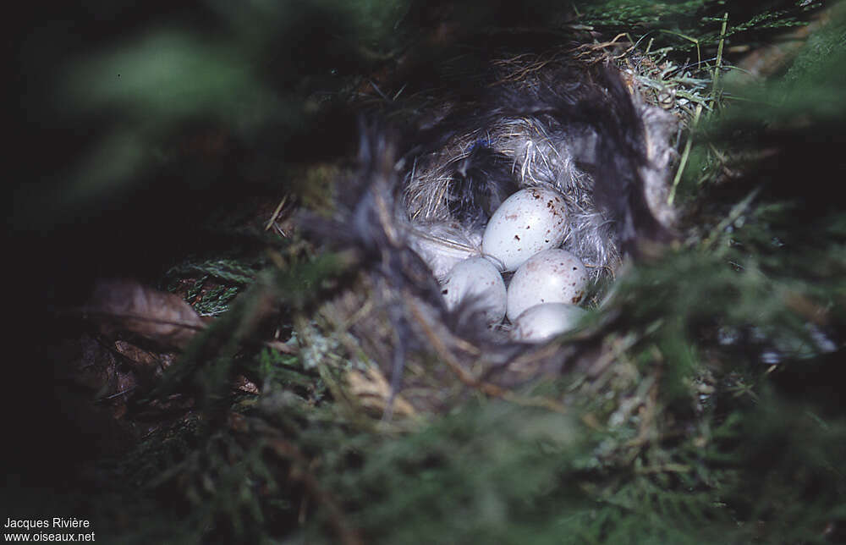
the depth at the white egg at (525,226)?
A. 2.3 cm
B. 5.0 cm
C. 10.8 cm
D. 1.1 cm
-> C. 10.8 cm
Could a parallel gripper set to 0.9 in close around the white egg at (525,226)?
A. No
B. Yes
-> B. Yes
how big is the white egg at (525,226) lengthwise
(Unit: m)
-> 0.018 m
